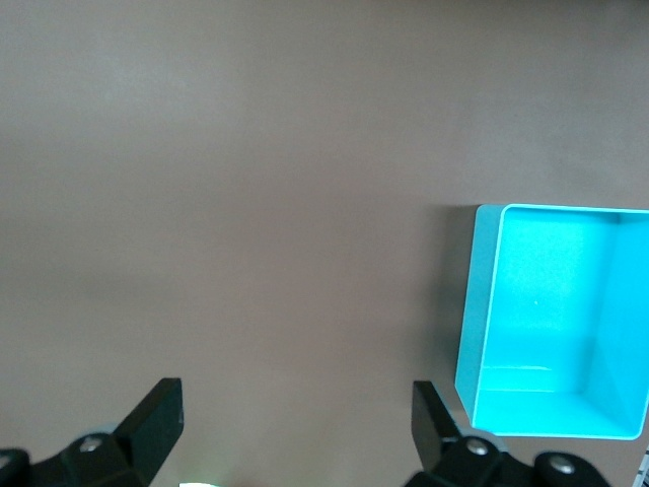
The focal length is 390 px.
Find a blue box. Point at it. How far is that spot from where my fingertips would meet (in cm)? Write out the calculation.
Where the fingertips would meet: at (301, 388), depth ≈ 16.4 cm
Blue box: at (553, 364), depth ≈ 63.1 cm
Forward = object depth - fingertip depth = 63.1 - 16.4 = 46.7 cm
Right of the fingertips ≈ 37.8 cm
Down from the fingertips ≈ 13.4 cm
Straight-line distance = √(forward² + right² + down²) = √(46.7² + 37.8² + 13.4²) = 61.6 cm
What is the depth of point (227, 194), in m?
0.562
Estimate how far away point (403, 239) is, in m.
0.582
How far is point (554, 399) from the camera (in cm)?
61.7
